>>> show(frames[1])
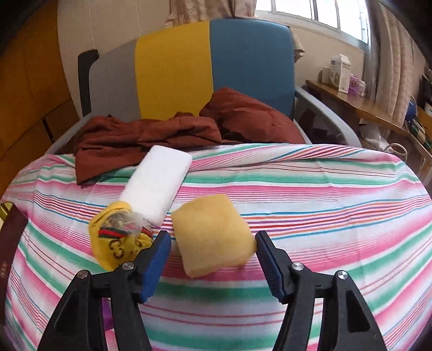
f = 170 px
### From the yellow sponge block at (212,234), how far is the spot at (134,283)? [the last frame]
Approximately 5.7cm

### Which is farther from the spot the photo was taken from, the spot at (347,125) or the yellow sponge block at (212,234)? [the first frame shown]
The spot at (347,125)

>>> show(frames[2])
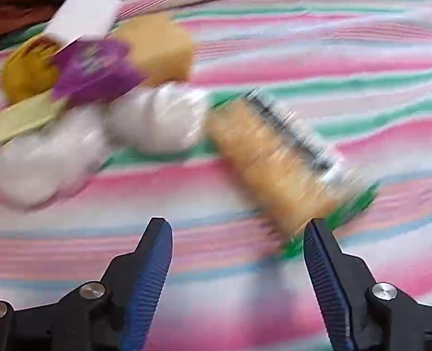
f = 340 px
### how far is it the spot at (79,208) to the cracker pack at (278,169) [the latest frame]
Approximately 11.2cm

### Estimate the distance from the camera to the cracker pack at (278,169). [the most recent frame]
Approximately 17.0cm

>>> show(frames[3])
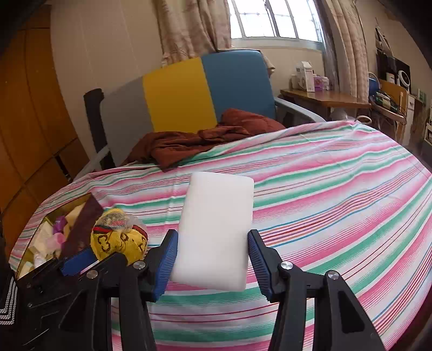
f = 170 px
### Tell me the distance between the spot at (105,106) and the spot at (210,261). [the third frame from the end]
Approximately 102.2cm

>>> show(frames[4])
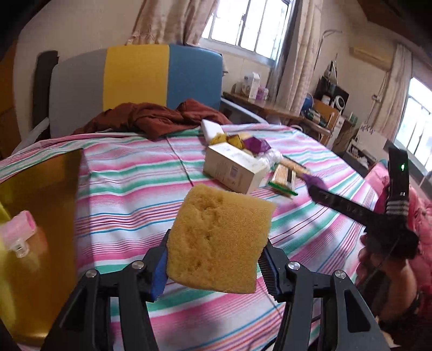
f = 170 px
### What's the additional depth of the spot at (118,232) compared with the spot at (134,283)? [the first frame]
Approximately 4.2cm

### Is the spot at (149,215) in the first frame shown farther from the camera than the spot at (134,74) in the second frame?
No

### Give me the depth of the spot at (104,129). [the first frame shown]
Approximately 23.5cm

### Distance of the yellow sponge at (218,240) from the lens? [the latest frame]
Approximately 9.0cm

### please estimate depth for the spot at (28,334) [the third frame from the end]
Approximately 6.9cm

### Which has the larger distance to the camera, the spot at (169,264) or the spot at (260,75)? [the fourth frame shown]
The spot at (260,75)

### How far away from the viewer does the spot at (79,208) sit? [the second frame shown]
Approximately 18.1cm

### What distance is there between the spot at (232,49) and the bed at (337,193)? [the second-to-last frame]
Approximately 105.8cm

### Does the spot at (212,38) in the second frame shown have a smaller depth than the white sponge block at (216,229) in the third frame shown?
No

